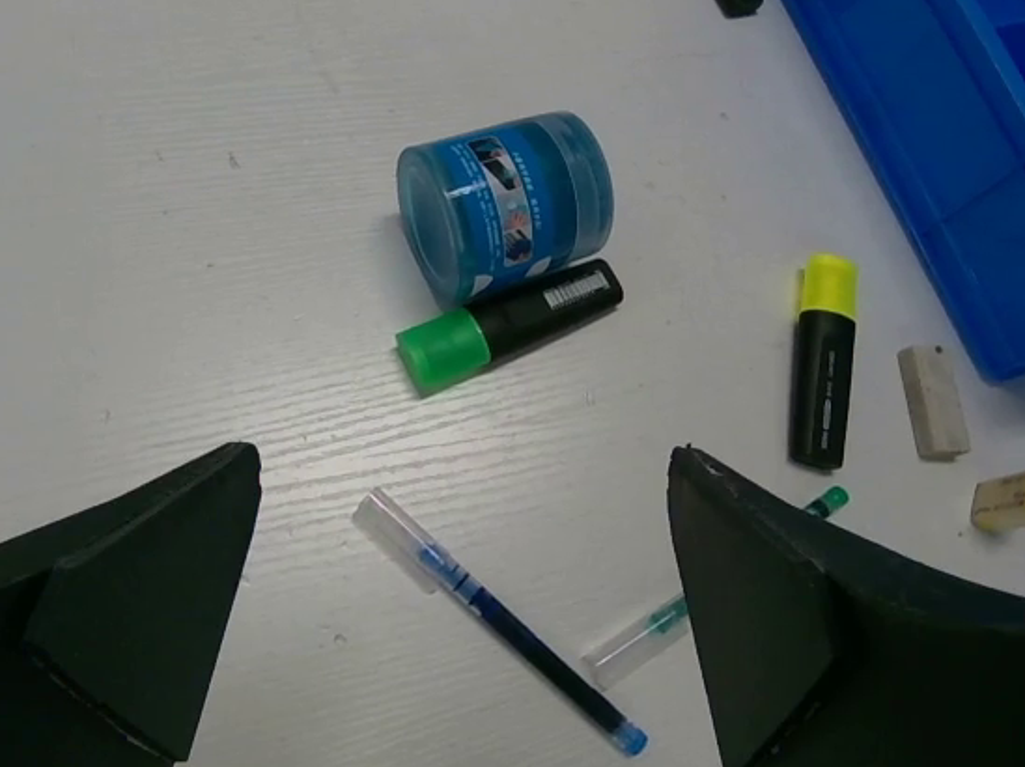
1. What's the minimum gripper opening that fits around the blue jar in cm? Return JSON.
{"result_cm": 6.1}
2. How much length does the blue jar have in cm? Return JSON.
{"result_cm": 8.5}
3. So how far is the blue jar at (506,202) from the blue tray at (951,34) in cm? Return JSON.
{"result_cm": 23.8}
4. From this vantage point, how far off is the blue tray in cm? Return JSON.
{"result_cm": 33.9}
